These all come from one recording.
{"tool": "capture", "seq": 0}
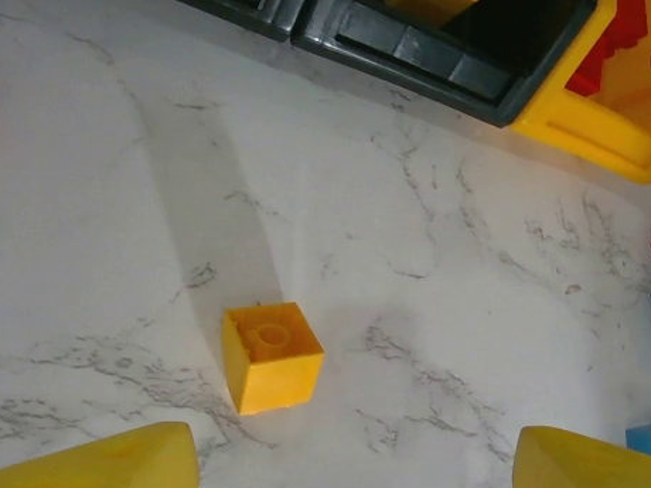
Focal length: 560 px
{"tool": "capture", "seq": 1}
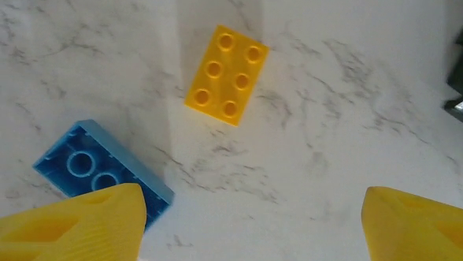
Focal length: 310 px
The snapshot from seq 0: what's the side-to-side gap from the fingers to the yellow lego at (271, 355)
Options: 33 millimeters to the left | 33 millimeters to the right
33 millimeters to the left
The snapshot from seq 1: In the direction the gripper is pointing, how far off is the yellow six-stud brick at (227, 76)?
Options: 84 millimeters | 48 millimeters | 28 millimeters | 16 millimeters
84 millimeters
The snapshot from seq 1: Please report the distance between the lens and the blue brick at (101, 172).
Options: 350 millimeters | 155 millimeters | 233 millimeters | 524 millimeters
155 millimeters
